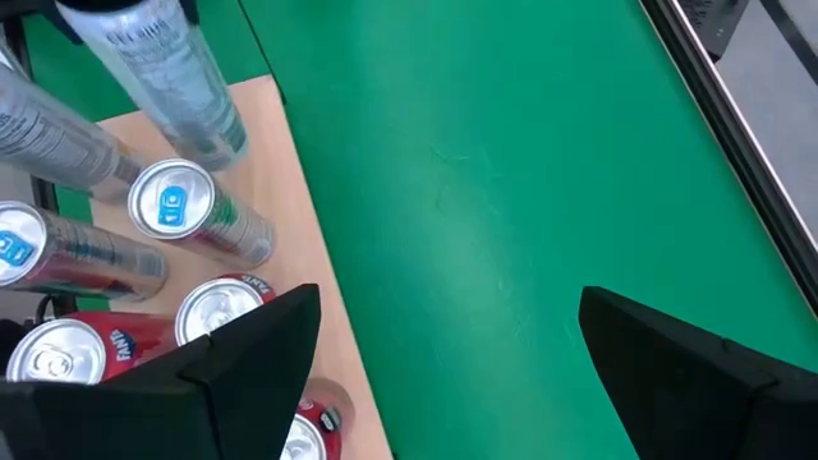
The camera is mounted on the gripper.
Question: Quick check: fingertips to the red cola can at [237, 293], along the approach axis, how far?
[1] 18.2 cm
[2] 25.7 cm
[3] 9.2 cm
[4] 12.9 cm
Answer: 4

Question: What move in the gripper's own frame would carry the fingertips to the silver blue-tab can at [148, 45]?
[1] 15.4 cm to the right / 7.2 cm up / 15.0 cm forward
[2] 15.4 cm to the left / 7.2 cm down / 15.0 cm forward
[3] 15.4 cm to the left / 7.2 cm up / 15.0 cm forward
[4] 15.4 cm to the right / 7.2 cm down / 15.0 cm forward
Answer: 3

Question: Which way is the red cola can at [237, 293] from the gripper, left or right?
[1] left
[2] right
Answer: 1

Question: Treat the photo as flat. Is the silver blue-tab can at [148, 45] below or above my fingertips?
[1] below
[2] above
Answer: 2

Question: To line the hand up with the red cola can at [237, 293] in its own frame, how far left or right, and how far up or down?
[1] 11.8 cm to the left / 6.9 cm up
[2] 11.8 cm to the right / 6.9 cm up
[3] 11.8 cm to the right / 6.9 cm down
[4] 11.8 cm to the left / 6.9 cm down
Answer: 4

